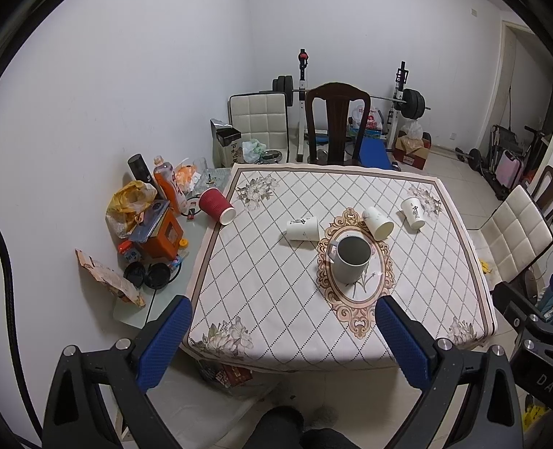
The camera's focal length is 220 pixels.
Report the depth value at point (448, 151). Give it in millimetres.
~2226mm.

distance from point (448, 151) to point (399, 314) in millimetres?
~3289mm.

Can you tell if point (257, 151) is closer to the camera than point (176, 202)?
Nope.

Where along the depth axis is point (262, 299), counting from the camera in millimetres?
~520mm.

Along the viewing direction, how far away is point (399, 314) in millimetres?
~84mm.

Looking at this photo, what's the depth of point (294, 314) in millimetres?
~488mm.

